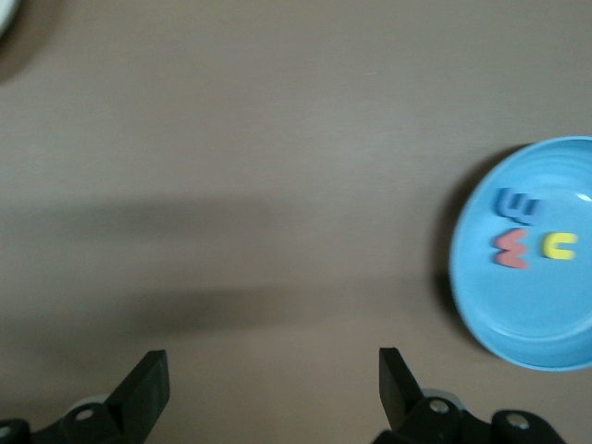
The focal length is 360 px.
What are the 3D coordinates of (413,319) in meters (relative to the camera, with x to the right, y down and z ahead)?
(0.102, 0.085, 0.315)

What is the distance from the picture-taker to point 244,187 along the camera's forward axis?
293 mm

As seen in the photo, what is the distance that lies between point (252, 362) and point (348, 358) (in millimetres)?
84

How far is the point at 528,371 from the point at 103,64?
0.452 meters

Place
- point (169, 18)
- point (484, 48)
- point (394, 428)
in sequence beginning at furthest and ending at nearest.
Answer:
point (484, 48), point (169, 18), point (394, 428)

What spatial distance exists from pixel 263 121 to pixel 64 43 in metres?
0.161

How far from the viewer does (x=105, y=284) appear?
294 millimetres

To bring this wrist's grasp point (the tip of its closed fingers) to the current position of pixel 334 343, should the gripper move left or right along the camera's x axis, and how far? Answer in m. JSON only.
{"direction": "right", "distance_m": 0.043}

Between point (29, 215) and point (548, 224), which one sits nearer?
point (29, 215)

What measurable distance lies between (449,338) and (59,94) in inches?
15.03

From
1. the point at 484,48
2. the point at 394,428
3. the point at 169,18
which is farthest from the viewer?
the point at 484,48

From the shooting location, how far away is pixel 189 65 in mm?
279

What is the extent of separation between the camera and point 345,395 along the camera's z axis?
1.046 ft

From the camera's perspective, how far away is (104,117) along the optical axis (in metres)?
0.279

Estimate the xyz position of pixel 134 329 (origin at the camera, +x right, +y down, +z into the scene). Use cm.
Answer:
(-13.8, 9.0, 30.0)

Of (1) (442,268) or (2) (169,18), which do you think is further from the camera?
(1) (442,268)

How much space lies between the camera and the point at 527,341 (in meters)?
0.315

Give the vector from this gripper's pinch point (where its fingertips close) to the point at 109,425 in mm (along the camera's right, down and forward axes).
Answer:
(-41, -4, -66)

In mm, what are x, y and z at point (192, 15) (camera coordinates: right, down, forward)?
(-82, -162, 275)

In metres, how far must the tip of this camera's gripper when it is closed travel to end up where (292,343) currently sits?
0.153

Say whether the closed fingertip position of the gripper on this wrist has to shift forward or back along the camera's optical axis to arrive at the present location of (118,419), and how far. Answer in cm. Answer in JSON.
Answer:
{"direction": "back", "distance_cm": 5.3}

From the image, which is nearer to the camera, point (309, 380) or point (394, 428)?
point (394, 428)

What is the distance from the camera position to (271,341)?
309mm

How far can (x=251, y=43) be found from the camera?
281 mm

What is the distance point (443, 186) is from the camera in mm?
304

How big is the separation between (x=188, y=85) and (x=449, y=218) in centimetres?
24.2

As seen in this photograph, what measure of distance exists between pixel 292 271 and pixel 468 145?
0.183 meters
